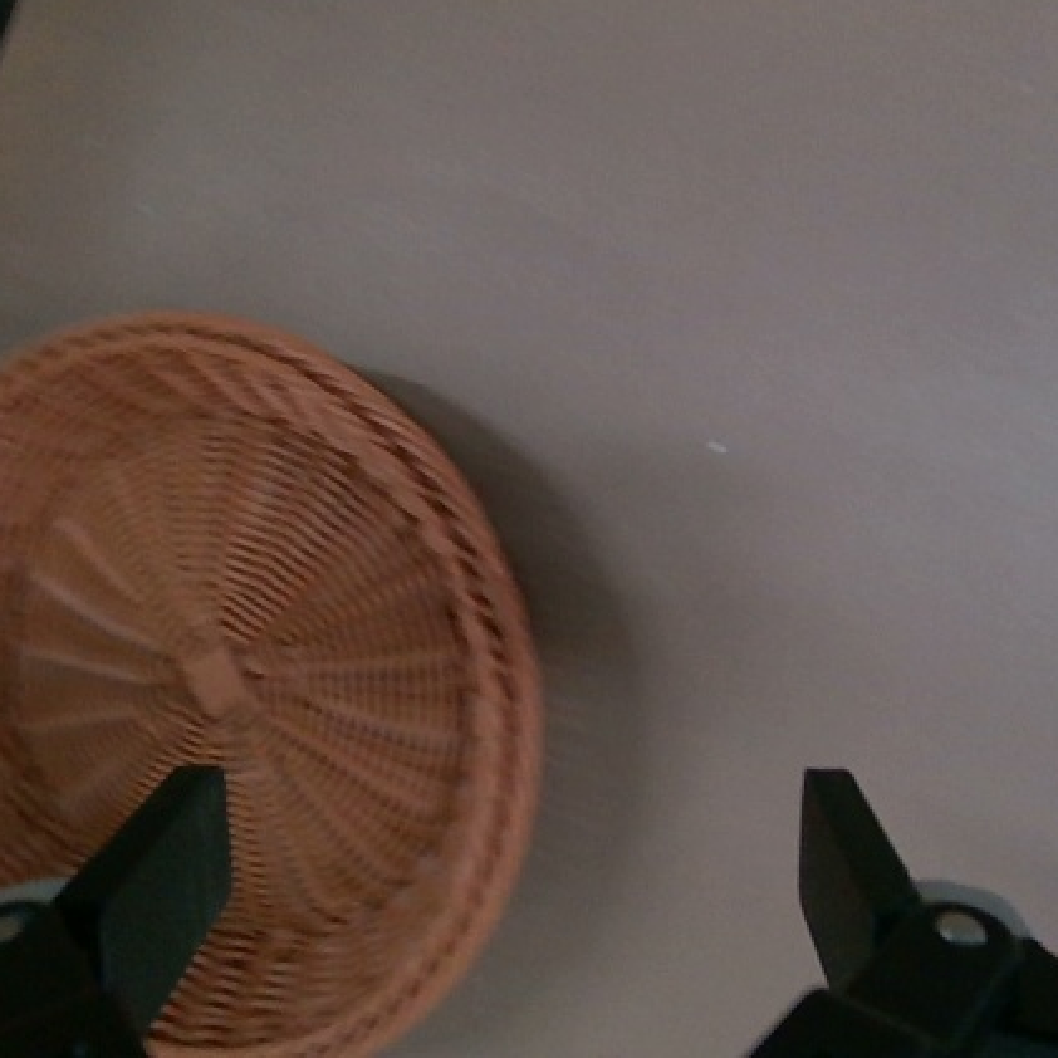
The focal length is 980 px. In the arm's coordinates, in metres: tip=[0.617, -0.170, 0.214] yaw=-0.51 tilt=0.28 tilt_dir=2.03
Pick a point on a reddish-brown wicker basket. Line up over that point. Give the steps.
Reddish-brown wicker basket: pixel (187, 657)
Going straight down, the gripper lands at: (688, 597)
Offset right in the picture ≈ -0.209 m
Offset up in the picture ≈ -0.028 m
Picture right, in the arm's axes = (cos(yaw), sin(yaw)) = (cos(-0.51), sin(-0.51)) = (0.873, -0.488)
Picture up, in the arm's axes = (-sin(yaw), cos(yaw)) = (0.488, 0.873)
Move = offset right × picture right + offset up × picture up = -0.209 × (0.873, -0.488) + (-0.028) × (0.488, 0.873) = (-0.196, 0.078) m
Target = tip + move = (0.617, -0.170) + (-0.196, 0.078) = (0.421, -0.092) m
Length of the move = √((-0.196)² + 0.078²) = 0.211 m
Lined up before the move (within 0.02 m)? 0.211 ≥ 0.02, so no
